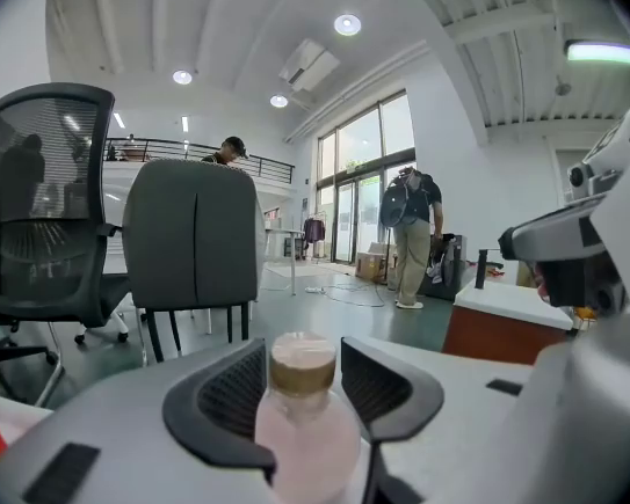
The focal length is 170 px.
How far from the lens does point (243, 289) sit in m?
0.530

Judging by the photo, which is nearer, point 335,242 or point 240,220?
point 240,220

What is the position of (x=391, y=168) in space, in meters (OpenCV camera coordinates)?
(1.840, -1.994, 3.808)

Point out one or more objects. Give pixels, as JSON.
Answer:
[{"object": "bottle", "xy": [302, 431]}]

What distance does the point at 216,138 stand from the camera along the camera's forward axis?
4.546 meters

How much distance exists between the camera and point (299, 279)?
288.6 centimetres

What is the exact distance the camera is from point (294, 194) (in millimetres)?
6312

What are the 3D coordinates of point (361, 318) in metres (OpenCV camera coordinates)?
(0.429, 0.603, 1.520)

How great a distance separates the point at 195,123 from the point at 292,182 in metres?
3.922

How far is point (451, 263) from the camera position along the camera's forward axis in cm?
194.9

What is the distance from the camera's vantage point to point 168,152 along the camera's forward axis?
150.47 inches

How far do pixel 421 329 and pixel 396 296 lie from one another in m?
0.930

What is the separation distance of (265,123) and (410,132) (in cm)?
471.3

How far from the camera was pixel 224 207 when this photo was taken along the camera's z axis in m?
0.427

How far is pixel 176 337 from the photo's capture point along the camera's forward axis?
2.442 ft

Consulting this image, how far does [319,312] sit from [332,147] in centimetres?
557.2

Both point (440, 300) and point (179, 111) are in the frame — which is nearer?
point (440, 300)
